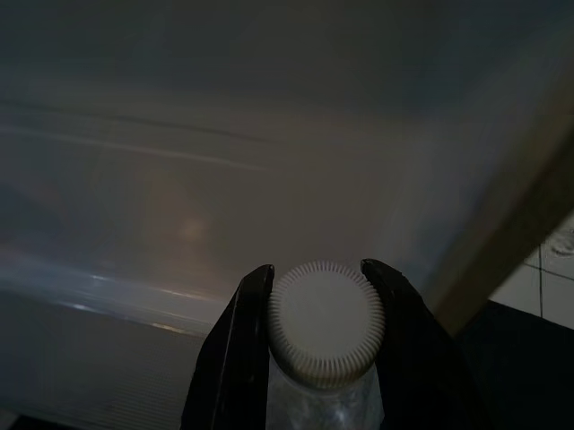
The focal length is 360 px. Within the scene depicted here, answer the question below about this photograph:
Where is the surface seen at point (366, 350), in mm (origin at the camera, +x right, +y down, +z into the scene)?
(17, 30, 77)

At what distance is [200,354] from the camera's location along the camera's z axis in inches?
2.96

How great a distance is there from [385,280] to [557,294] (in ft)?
3.216

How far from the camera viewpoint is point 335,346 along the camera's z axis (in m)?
0.078

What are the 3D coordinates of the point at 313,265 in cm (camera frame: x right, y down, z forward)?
(0.6, 1.4, 9.0)

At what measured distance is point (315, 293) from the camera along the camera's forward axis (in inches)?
3.34

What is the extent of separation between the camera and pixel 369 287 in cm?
8.7

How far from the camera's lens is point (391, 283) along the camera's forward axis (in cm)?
8.9

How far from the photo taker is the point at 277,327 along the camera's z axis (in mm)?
79

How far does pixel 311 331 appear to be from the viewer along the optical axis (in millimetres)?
80

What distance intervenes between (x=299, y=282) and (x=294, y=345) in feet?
0.048

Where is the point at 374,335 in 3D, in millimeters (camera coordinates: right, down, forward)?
(19, 27, 79)

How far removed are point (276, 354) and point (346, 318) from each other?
0.017m

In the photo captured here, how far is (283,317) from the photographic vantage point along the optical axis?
81 mm

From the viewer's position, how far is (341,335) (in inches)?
3.12
